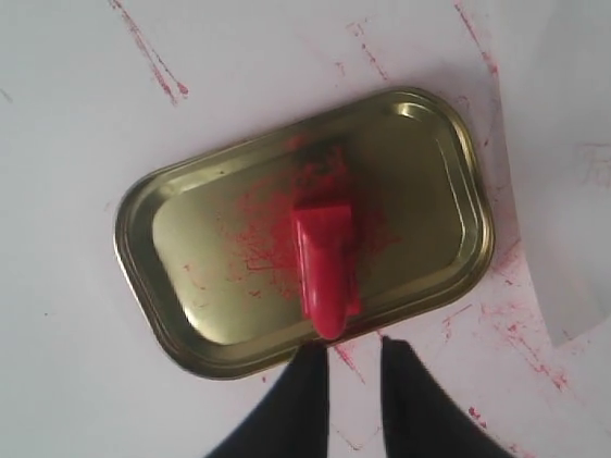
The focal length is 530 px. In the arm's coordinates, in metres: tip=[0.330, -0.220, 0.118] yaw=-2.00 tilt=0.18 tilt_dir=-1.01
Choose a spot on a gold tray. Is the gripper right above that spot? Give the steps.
Gold tray: pixel (203, 242)
Where the gripper would land: (335, 299)
Error right in the picture ≈ -0.047 m
Error up in the picture ≈ 0.011 m
Picture right, in the arm's axes = (cos(yaw), sin(yaw)) = (cos(-2.00), sin(-2.00)) = (-0.416, -0.909)
Picture up, in the arm's axes = (-sin(yaw), cos(yaw)) = (0.909, -0.416)
Move = error right × picture right + error up × picture up = -0.047 × (-0.416, -0.909) + 0.011 × (0.909, -0.416) = (0.030, 0.038) m
Goal = tip + move = (0.330, -0.220) + (0.030, 0.038) = (0.360, -0.182) m
Distance to move = √(0.030² + 0.038²) = 0.048 m
Lined up (within 0.02 m)? 0.048 ≥ 0.02, so no
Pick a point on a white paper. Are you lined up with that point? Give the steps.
White paper: pixel (598, 75)
Where the gripper would land: (335, 299)
Error right in the picture ≈ 0.101 m
Error up in the picture ≈ 0.074 m
Picture right, in the arm's axes = (cos(yaw), sin(yaw)) = (cos(-2.00), sin(-2.00)) = (-0.416, -0.909)
Picture up, in the arm's axes = (-sin(yaw), cos(yaw)) = (0.909, -0.416)
Move = error right × picture right + error up × picture up = 0.101 × (-0.416, -0.909) + 0.074 × (0.909, -0.416) = (0.025, -0.123) m
Goal = tip + move = (0.330, -0.220) + (0.025, -0.123) = (0.355, -0.343) m
Distance to move = √(0.025² + (-0.123)²) = 0.126 m
Lined up (within 0.02 m)? 0.126 ≥ 0.02, so no
